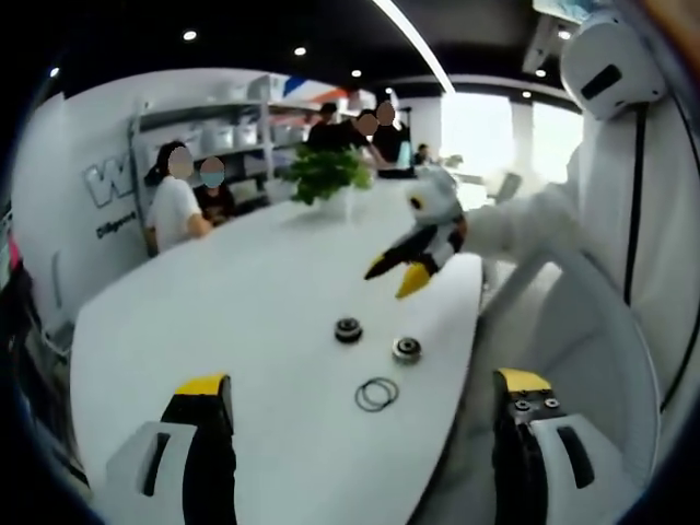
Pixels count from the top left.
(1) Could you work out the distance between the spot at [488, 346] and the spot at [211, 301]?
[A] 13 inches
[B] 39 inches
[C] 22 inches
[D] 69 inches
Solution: C
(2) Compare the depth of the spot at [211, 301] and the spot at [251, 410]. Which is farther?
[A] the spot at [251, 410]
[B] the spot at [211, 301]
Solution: B
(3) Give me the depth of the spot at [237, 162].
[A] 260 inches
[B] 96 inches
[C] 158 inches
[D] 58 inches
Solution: B
